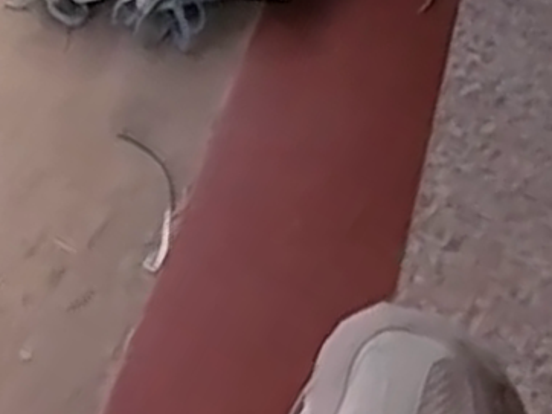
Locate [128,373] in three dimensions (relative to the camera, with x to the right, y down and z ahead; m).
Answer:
(-0.128, 0.144, 1.026)

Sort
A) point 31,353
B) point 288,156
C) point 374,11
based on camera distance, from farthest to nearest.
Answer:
1. point 374,11
2. point 288,156
3. point 31,353

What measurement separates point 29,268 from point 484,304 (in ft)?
1.402

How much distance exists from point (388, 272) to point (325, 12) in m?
0.353

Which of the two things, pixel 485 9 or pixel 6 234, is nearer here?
pixel 6 234

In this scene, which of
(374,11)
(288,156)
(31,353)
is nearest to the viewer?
(31,353)

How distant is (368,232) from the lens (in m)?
1.112

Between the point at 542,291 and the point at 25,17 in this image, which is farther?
the point at 25,17

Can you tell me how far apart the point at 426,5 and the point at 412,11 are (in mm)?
19

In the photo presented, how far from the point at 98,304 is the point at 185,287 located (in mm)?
84

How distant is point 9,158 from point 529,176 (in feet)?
1.743

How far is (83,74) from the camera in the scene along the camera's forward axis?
129.3cm

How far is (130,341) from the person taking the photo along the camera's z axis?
1050 mm

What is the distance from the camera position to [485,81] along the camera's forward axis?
4.037 ft

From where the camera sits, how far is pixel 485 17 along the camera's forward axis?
129.7cm

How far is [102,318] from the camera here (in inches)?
42.34

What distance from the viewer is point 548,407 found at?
3.305 feet

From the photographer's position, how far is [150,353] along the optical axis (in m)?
1.038

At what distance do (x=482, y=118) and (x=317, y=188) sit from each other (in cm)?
19.3

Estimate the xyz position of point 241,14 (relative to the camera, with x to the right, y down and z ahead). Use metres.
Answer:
(-0.038, -0.215, 1.308)

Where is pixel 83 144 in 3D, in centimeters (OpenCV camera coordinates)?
(-20.1, -6.5, 121.7)

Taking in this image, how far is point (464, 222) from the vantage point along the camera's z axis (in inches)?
44.39

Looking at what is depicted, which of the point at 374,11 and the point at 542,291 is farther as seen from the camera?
the point at 374,11
